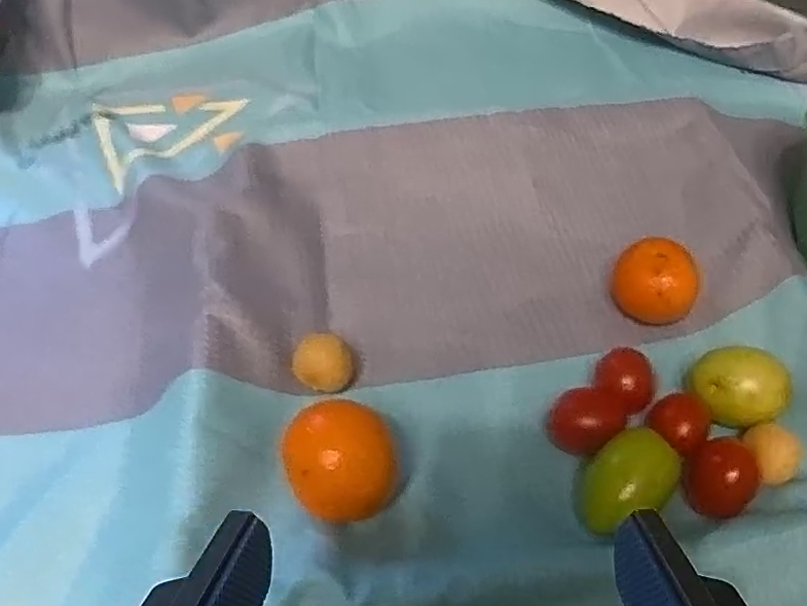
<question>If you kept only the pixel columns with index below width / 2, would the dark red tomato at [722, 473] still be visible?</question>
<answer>No</answer>
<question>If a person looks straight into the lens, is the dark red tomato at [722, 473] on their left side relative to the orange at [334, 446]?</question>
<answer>Yes</answer>
